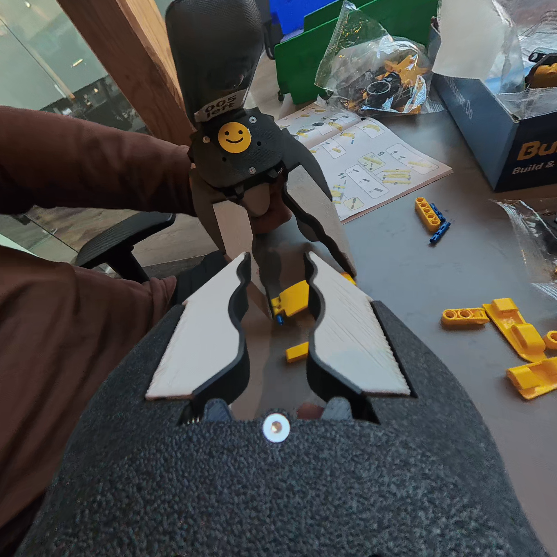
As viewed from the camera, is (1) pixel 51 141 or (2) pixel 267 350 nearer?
(2) pixel 267 350

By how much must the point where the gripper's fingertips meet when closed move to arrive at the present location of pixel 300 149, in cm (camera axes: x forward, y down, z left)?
(3.9, -9.2, -1.9)

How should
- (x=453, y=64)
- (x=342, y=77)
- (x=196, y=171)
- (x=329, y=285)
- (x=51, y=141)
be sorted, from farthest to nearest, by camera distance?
(x=342, y=77) → (x=51, y=141) → (x=453, y=64) → (x=196, y=171) → (x=329, y=285)

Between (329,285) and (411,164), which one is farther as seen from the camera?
(411,164)

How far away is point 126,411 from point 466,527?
0.072 meters

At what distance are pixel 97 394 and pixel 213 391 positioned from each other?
31mm

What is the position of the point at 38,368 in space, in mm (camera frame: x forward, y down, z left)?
(227, 88, 233)

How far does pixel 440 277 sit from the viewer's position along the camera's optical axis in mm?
175

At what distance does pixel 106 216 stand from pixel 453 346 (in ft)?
9.729

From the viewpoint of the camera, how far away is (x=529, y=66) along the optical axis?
0.243 meters

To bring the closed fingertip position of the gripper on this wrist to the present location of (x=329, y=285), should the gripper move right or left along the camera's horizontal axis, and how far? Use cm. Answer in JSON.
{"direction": "right", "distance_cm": 2.3}

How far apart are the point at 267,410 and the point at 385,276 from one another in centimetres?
13.6

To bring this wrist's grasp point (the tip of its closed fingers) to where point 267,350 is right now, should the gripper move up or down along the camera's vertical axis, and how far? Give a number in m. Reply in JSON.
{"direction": "down", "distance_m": 0.072}

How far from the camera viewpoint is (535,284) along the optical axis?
0.143 m

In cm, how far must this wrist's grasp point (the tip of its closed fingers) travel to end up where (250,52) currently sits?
10.5

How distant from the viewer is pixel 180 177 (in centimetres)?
26.9

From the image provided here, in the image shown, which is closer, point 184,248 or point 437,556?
point 437,556

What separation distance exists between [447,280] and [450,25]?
0.671ft

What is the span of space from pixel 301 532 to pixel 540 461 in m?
0.142

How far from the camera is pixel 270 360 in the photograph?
0.599 ft

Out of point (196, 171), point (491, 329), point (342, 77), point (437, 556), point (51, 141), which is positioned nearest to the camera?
point (437, 556)

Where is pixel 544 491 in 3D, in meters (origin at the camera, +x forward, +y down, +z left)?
(0.102, 0.093, -0.116)

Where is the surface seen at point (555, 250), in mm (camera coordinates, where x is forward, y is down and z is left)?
(154, -18, -183)

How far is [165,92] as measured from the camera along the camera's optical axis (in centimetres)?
74.1

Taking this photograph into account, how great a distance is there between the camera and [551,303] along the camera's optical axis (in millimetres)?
141

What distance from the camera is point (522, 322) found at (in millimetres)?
137

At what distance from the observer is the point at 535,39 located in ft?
0.719
